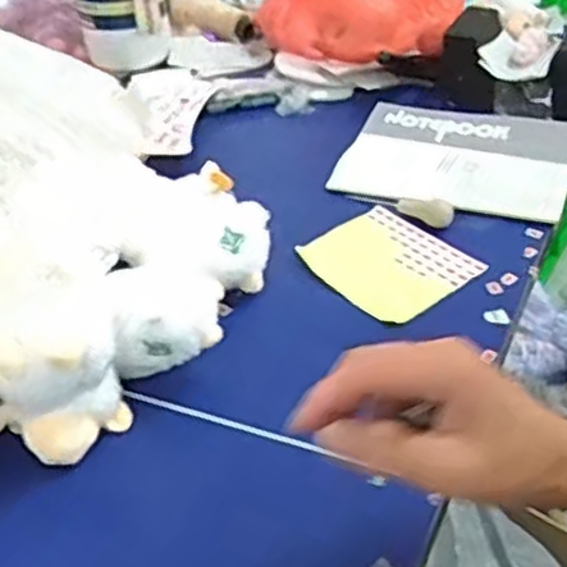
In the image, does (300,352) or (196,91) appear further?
(196,91)

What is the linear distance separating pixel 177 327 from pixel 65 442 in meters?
0.086

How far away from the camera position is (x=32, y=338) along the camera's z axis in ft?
1.452

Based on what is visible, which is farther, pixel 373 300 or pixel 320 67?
pixel 320 67

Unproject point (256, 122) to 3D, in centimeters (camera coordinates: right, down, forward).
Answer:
(-2.6, -15.9, 81.2)

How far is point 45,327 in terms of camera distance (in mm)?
447

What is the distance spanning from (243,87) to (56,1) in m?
0.267

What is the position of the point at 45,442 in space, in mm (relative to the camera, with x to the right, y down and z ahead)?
(-129, 87, 483)

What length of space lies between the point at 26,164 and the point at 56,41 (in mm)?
500

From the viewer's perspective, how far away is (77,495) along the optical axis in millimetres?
484

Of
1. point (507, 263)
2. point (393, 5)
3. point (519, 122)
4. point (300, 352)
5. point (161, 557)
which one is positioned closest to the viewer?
point (161, 557)

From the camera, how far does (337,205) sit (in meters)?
0.690

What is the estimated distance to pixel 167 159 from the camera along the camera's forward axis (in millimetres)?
746

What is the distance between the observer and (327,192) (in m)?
0.705

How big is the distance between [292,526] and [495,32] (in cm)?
58.3

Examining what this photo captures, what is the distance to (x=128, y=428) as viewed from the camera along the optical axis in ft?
1.690

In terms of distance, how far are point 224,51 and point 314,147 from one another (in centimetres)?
26.3

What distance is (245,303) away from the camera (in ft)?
1.955

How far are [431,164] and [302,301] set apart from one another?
206 millimetres

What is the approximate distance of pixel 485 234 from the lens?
2.089ft

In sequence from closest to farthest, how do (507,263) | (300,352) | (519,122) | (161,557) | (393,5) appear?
(161,557) < (300,352) < (507,263) < (519,122) < (393,5)

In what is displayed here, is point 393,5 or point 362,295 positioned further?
point 393,5

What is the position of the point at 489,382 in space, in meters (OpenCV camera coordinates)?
(0.089, 0.043, 0.353)
